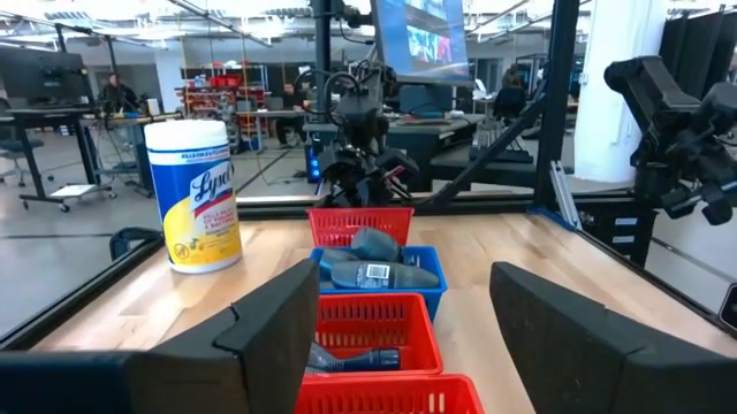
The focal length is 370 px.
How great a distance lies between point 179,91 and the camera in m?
4.407

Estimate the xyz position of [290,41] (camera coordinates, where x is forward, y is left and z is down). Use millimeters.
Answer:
(4495, 980, -2044)

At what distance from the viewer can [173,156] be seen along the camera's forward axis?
19.27 inches

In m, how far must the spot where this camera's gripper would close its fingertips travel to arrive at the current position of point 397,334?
0.291

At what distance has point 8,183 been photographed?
4.174m

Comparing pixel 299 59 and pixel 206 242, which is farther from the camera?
pixel 299 59

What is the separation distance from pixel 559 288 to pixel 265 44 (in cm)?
501.0

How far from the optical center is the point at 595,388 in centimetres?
6.4

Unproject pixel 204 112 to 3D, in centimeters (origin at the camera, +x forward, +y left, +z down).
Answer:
(448.9, 202.4, -119.2)

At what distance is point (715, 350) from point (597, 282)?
0.467 feet

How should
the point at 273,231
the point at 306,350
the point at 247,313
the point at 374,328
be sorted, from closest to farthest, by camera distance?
the point at 247,313 < the point at 306,350 < the point at 374,328 < the point at 273,231

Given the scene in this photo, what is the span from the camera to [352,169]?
0.584 m

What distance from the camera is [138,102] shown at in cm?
439.2

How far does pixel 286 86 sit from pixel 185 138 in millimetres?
4363

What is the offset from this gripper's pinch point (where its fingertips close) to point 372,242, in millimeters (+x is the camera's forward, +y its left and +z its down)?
(328, 9, 18)

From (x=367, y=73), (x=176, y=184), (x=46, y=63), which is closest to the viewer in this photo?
(x=176, y=184)

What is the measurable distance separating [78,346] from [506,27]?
4.589m

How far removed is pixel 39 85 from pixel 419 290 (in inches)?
173.35

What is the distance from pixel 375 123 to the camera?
0.604 m

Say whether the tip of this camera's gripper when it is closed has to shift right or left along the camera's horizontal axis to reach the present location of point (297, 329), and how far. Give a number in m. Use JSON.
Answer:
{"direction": "left", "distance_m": 0.027}

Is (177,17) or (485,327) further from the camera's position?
(177,17)

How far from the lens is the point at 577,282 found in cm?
48.1

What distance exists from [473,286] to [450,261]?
8.2 cm

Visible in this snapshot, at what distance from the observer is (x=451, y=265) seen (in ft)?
1.814

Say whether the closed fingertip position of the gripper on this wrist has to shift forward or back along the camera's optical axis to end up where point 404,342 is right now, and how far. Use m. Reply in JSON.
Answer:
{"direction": "forward", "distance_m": 0.270}

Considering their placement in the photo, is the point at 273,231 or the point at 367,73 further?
the point at 273,231

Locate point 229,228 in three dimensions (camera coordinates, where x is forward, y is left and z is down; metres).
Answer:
(0.561, 0.214, 0.027)
